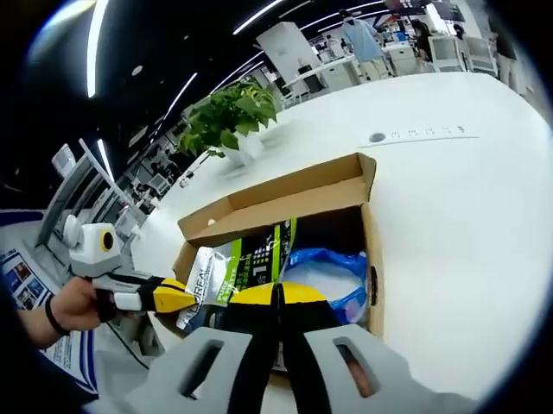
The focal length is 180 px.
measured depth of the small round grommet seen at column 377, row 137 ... 345 mm
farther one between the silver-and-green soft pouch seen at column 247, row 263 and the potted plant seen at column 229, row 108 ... the potted plant
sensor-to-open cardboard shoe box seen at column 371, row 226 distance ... 129 mm
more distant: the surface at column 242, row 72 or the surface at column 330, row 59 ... the surface at column 242, row 72
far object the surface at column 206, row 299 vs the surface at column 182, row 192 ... the surface at column 182, row 192
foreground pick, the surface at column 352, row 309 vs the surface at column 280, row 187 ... the surface at column 352, row 309
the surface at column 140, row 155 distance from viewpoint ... 4527 mm
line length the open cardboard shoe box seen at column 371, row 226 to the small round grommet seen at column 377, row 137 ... 311 mm
